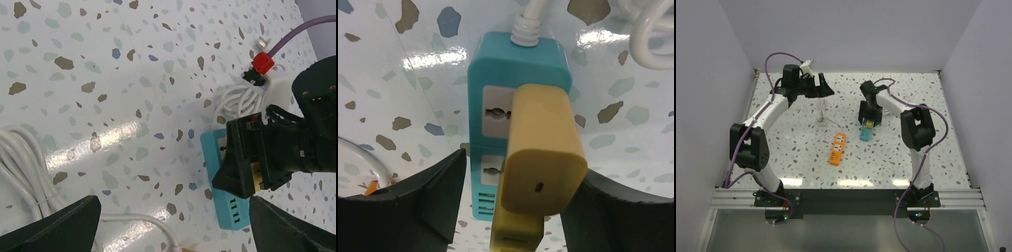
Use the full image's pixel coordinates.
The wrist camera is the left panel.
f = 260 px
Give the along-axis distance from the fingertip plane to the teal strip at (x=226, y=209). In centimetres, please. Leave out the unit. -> 12.2
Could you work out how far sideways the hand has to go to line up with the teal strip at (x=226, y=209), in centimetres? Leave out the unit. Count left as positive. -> -6.8
